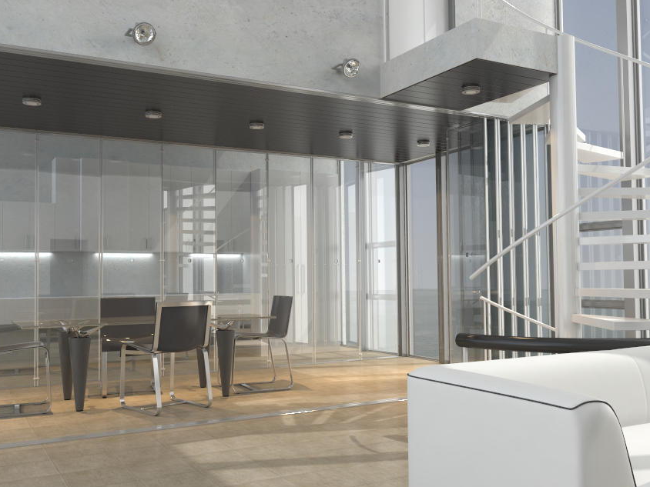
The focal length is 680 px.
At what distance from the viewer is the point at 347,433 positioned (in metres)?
4.81

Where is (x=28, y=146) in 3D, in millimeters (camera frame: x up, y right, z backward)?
(1021, -3115, -7194)

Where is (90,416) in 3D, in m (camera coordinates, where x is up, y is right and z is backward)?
(-1.40, -1.90, -5.52)

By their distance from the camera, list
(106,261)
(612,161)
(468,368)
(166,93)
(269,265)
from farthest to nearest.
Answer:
(269,265)
(106,261)
(612,161)
(166,93)
(468,368)

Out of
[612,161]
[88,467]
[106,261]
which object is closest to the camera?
[88,467]

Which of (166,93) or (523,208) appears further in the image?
(523,208)

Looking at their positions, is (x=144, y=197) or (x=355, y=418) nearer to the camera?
(x=355, y=418)

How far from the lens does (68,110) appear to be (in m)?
6.39

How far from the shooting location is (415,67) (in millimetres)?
5655

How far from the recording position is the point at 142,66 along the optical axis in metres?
5.06

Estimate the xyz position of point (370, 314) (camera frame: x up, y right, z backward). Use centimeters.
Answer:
(-95, 61, -919)

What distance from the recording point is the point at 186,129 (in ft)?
23.8

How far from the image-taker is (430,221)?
910 cm

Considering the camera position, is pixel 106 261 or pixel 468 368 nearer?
pixel 468 368

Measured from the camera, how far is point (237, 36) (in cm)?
545

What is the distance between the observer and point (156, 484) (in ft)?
12.0

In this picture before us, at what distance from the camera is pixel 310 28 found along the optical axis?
5.78m

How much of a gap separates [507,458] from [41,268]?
19.8 ft

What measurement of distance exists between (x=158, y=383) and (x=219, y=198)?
10.5ft

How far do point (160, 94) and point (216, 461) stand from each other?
10.6 feet

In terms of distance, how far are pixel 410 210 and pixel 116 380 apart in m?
4.46

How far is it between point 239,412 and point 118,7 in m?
3.27

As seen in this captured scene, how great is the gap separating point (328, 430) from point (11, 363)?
152 inches
